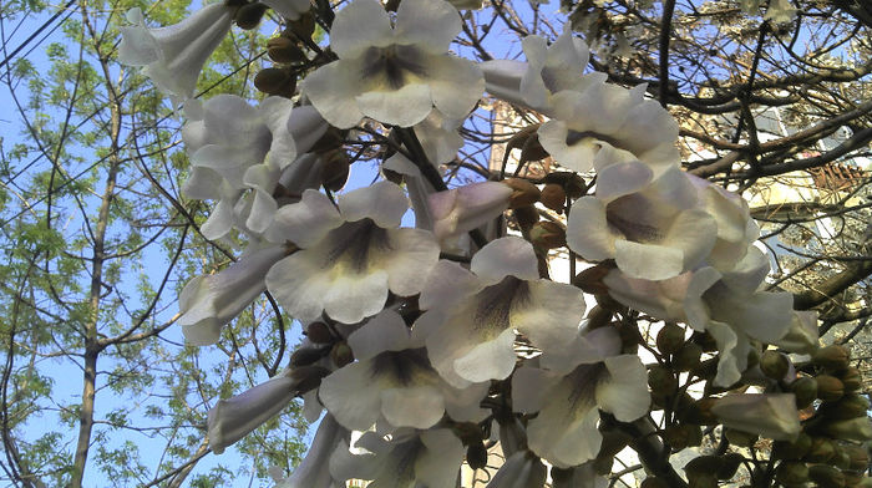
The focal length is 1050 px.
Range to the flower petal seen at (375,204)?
0.378 meters.
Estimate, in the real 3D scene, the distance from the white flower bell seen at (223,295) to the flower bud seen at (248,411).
0.050 meters.
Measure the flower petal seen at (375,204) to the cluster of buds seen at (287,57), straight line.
0.090 meters.
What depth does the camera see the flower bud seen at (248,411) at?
0.422 meters.
